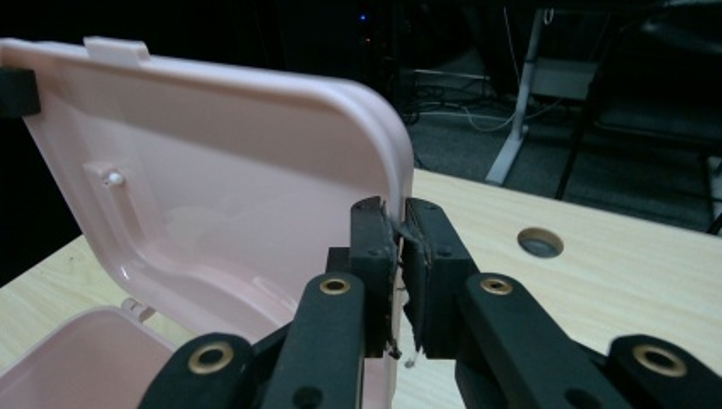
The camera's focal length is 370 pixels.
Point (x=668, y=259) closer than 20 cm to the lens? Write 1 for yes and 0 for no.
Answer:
0
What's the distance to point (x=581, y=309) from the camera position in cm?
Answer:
35.5 cm
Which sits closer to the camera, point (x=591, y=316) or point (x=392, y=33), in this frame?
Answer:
Point (x=591, y=316)
